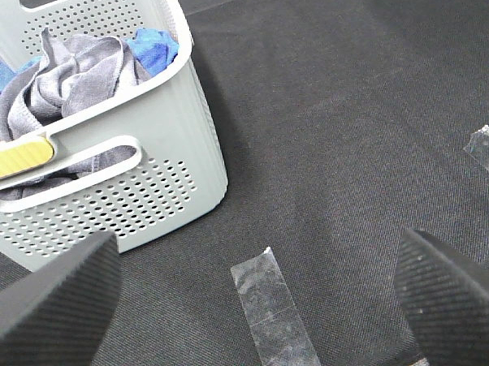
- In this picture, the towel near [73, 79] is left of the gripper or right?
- left
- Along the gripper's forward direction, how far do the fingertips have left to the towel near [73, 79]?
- 342 mm
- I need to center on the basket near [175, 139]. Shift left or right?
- left
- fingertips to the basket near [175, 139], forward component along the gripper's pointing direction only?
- 222 mm
